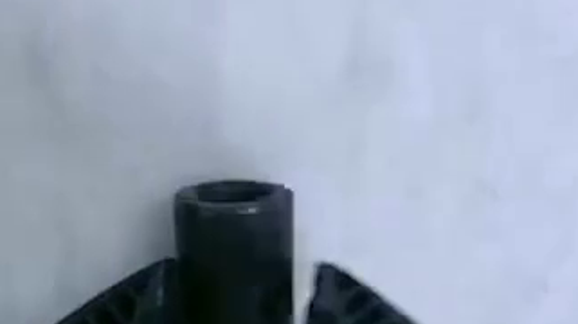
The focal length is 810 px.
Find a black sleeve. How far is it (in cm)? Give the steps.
Location: (234, 288)
Edge pixels: (182, 304), (292, 302)
Apparent span = √((292 - 182)² + (304 - 302)²) = 110 px
True span ≈ 1.7 cm
Depth = focal length · true span / apparent span = 810 · 1.7 / 110 = 12.5 cm
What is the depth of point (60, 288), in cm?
13.1
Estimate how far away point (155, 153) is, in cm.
12.7
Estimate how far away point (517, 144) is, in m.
0.13
